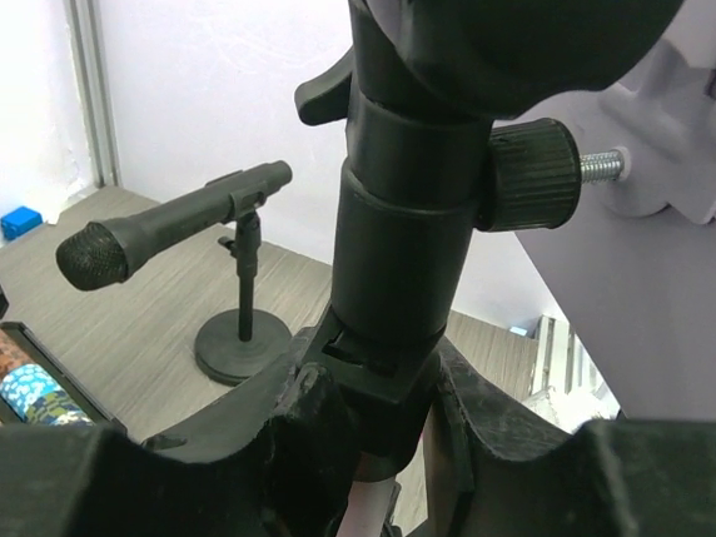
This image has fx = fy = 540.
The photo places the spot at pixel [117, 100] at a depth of 0.82 m.
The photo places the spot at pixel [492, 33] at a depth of 0.06 m.
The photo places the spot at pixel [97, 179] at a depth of 0.89 m.
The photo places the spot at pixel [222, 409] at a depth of 0.09 m.
